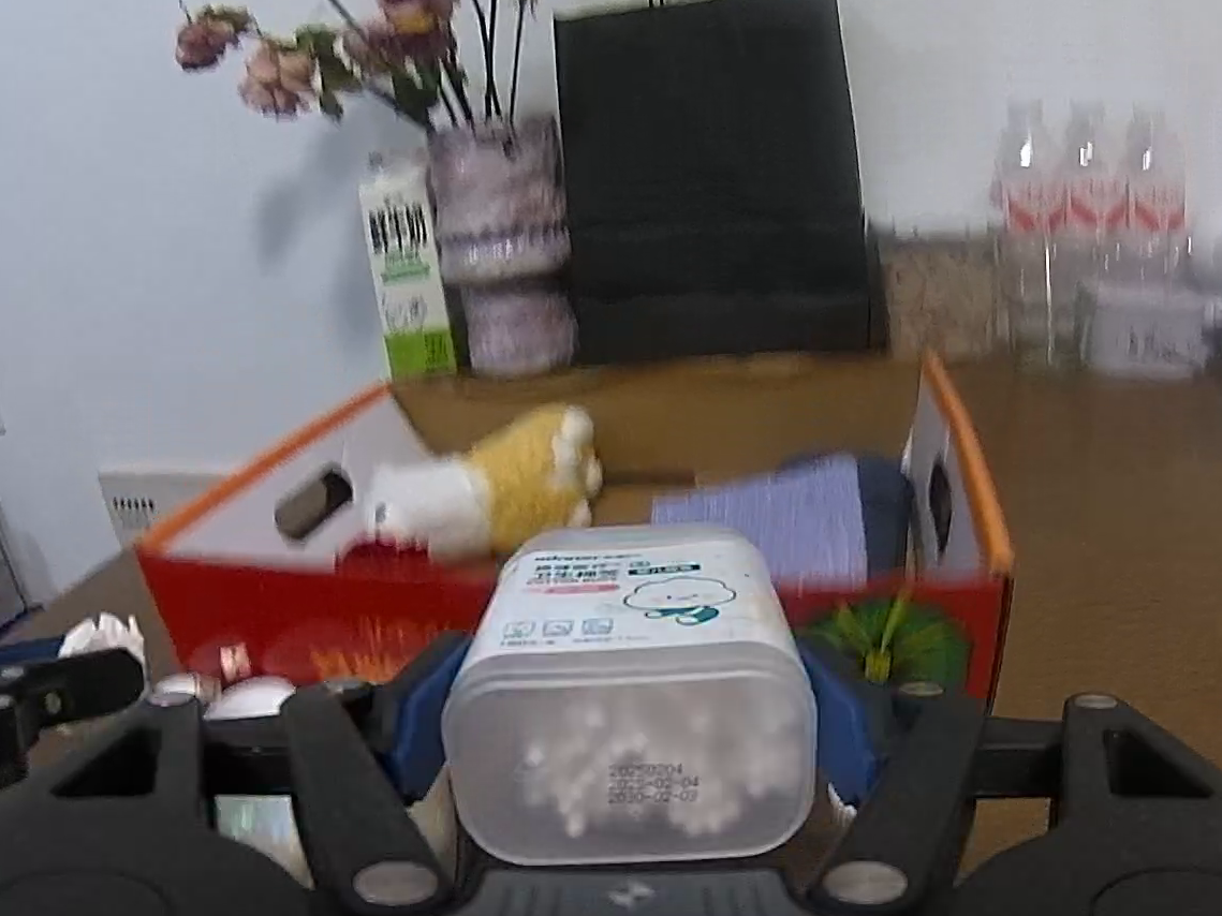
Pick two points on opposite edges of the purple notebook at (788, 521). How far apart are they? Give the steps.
True size ≈ 12.0 cm
Edges: (651, 521), (913, 521)
Size in pixels = 913 − 651 = 262 px
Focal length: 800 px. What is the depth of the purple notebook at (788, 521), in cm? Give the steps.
Depth = focal length × true size / size in pixels = 800 × 12.0 / 262 = 36.6 cm
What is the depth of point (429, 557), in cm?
38.3
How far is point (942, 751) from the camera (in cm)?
7.7
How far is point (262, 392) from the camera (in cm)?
100.1
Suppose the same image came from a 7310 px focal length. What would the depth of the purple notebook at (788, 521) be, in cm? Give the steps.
Depth = focal length × true size / size in pixels = 7310 × 12.0 / 262 = 334.8 cm
